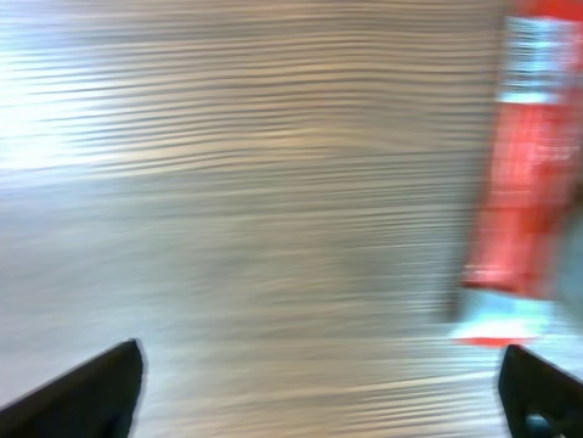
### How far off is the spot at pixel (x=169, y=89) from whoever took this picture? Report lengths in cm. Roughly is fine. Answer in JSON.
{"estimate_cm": 16}

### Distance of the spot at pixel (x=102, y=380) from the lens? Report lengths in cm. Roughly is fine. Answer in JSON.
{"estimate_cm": 8}

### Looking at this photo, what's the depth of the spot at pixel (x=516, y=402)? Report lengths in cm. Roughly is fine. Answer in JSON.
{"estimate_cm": 8}

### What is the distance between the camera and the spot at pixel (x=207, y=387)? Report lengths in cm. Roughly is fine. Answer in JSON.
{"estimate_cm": 20}

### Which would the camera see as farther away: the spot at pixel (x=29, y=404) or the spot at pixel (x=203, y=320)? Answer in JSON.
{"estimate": "spot at pixel (x=203, y=320)"}

